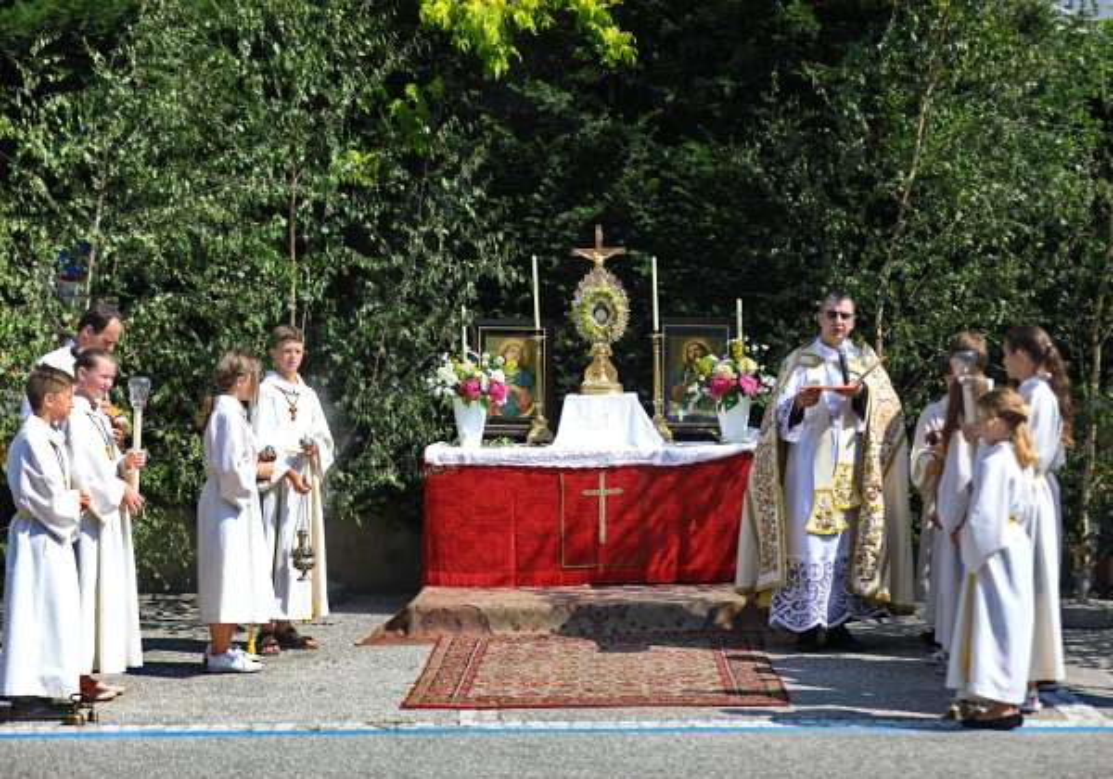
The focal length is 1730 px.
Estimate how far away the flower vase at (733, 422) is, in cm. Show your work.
Opposite edges: (741, 396), (741, 442)
Real span ≈ 31.9 cm
Span in pixels = 442 − 396 = 46 px
Depth = focal length × real span ÷ span in pixels = 1730 × 31.9 ÷ 46 = 1199.7 cm
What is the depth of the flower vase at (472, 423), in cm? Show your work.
Opposite edges: (458, 396), (465, 448)
Real span ≈ 35.8 cm
Span in pixels = √((465 − 458)² + (448 − 396)²) = 52 px
Depth = focal length × real span ÷ span in pixels = 1730 × 35.8 ÷ 52 = 1191.0 cm
